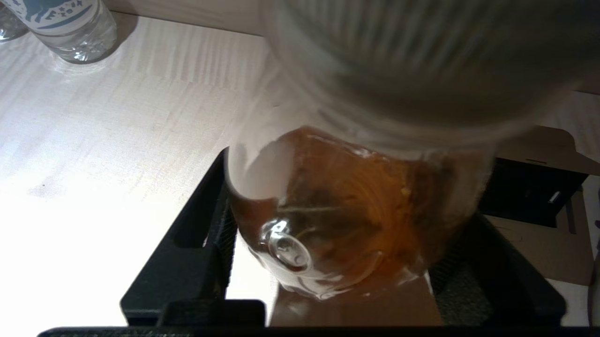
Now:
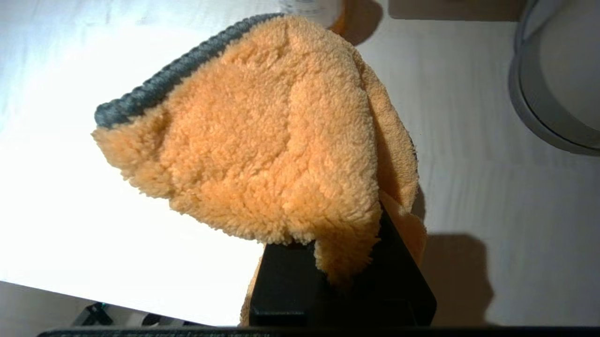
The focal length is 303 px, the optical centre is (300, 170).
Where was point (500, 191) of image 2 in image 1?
out of view
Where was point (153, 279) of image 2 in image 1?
out of view
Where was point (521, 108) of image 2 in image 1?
out of view
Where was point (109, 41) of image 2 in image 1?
out of view
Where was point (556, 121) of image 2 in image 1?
out of view
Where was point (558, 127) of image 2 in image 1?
out of view
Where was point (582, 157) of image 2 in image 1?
out of view
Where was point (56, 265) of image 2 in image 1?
out of view
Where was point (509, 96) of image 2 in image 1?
out of view
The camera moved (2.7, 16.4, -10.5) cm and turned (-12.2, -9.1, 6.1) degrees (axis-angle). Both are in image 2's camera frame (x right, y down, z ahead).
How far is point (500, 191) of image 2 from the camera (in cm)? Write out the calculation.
Match in image 1: out of view, so can't triangulate
Depth by eye ≈ 28.7 cm
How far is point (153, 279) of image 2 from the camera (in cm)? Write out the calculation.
Match in image 1: out of view, so can't triangulate
Depth by eye ≈ 32.8 cm
